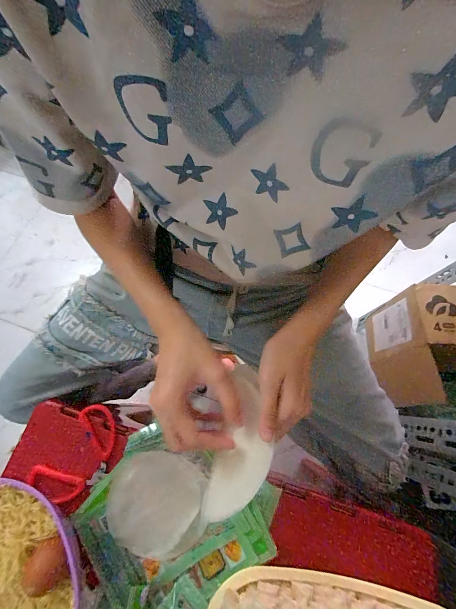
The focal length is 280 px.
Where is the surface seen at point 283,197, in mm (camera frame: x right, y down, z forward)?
(48, -92, 239)

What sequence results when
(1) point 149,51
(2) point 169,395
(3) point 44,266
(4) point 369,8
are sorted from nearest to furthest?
(4) point 369,8
(1) point 149,51
(2) point 169,395
(3) point 44,266

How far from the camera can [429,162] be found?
181 millimetres

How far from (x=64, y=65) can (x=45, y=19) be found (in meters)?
0.020

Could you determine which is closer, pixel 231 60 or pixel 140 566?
pixel 231 60

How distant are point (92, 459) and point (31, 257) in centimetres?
96.9

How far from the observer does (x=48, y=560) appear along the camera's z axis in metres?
0.303

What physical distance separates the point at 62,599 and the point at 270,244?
443 mm

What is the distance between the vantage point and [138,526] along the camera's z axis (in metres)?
0.391

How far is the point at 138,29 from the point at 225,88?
0.056 m

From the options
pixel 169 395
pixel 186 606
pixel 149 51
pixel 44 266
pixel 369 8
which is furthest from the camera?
pixel 44 266

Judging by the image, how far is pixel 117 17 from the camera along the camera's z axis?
0.481ft

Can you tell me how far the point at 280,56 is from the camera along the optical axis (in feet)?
0.541

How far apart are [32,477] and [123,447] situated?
133 millimetres

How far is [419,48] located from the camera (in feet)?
0.454

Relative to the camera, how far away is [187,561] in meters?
0.380

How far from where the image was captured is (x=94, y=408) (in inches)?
17.49

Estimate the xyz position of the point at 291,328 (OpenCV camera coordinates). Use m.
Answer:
(0.065, 0.025, 0.286)

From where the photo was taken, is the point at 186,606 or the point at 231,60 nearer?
the point at 231,60

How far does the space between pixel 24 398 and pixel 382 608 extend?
1.816 ft

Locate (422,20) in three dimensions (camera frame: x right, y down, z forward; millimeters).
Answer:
(93, -135, 132)

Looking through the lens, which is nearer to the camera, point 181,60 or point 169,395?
point 181,60

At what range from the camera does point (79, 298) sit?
0.433 metres
